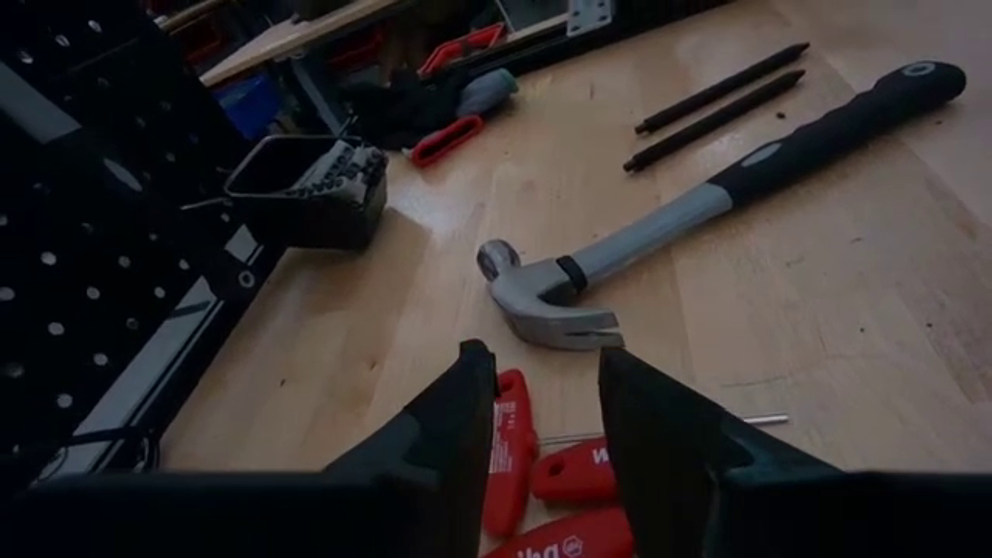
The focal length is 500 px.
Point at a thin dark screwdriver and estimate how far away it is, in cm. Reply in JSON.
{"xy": [786, 55], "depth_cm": 38.2}
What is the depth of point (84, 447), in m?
0.309
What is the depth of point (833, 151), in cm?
27.8
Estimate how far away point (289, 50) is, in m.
2.080
